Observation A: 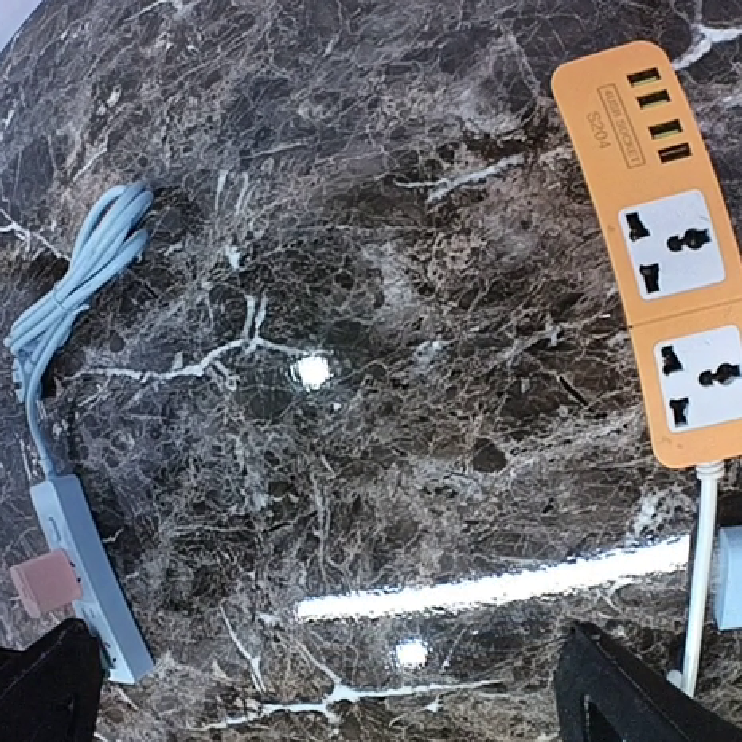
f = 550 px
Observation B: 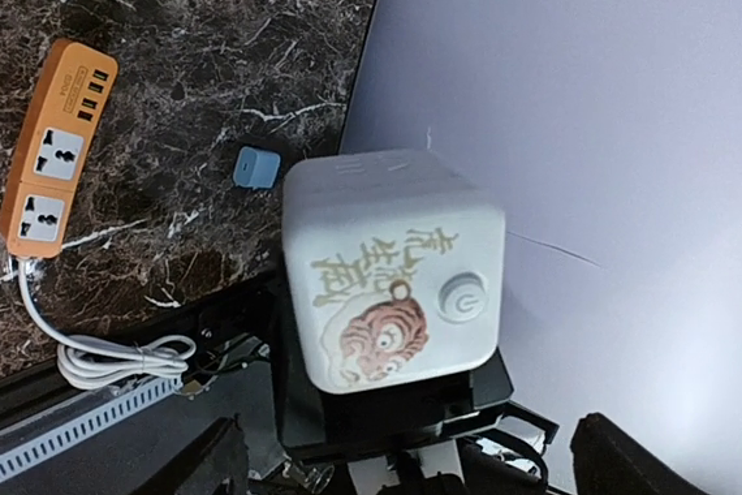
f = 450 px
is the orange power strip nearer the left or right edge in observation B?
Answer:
left
